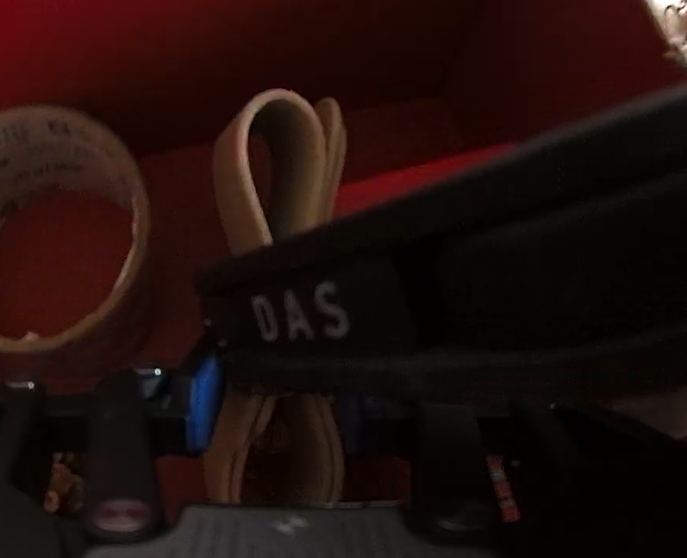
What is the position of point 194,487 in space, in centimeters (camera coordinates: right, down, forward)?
(-5.0, 7.4, 19.0)

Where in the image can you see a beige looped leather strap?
[255, 169]

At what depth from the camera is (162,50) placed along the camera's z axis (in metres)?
0.16

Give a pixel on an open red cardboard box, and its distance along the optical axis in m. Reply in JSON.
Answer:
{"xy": [201, 21], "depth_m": 0.157}

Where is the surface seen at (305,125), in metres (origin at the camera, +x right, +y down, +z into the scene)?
(-0.010, -0.039, 0.145)

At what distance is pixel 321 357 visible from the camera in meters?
0.07

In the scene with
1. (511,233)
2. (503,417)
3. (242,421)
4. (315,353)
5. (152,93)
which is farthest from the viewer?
(152,93)

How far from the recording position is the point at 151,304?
20.2 cm

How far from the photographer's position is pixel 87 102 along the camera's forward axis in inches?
6.88

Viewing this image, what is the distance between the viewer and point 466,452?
0.08 metres

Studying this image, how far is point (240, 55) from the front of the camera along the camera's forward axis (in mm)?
182

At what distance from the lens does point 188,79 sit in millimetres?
185

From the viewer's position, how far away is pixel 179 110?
0.662 ft

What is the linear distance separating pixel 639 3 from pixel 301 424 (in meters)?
0.14

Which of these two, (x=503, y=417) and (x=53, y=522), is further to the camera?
(x=503, y=417)

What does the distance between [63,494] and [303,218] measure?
11.0 cm

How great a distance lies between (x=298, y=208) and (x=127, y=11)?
2.91 inches

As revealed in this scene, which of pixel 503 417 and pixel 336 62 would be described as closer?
pixel 503 417

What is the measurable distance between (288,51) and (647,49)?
0.390 ft
